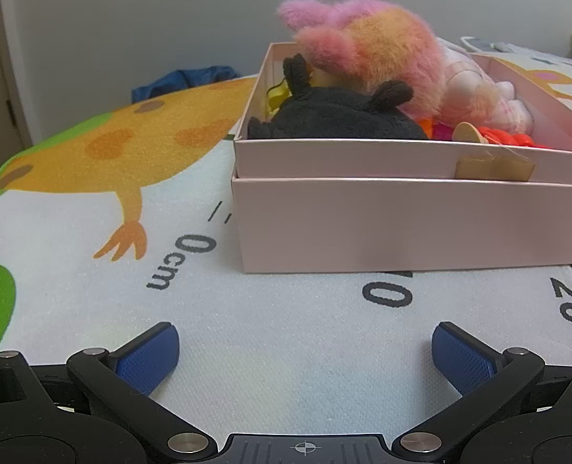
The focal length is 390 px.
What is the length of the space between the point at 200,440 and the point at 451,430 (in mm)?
45

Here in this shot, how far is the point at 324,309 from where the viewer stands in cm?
16.4

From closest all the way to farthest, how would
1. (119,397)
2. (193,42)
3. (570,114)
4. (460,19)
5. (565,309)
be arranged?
1. (119,397)
2. (565,309)
3. (570,114)
4. (460,19)
5. (193,42)

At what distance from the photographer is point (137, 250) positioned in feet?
0.643

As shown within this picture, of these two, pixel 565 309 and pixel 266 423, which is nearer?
pixel 266 423

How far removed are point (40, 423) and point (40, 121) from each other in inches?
63.85

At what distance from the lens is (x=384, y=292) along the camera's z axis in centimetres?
16.6

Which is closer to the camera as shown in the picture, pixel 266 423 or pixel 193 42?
pixel 266 423

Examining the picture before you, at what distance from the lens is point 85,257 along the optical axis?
7.71 inches

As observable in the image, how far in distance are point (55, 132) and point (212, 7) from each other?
79.6 cm

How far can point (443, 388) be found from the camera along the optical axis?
129 millimetres

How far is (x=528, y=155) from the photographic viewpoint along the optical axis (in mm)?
136

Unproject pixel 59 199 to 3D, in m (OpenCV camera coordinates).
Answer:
(-0.157, -0.023, 0.242)

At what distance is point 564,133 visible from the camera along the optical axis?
0.185 m

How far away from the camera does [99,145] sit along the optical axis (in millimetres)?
300

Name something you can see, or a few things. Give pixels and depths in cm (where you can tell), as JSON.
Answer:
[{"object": "pink-orange furry doll", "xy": [377, 48], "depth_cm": 17.7}, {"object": "pink box", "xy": [424, 222], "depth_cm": 15.0}, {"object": "play mat", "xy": [303, 322], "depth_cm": 15.9}, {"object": "black plush", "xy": [340, 119], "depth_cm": 16.0}, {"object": "red toy", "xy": [509, 138]}]

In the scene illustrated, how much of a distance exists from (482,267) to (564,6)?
1.224 m

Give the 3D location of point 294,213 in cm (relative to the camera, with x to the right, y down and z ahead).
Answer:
(0.3, -0.7, 15.4)
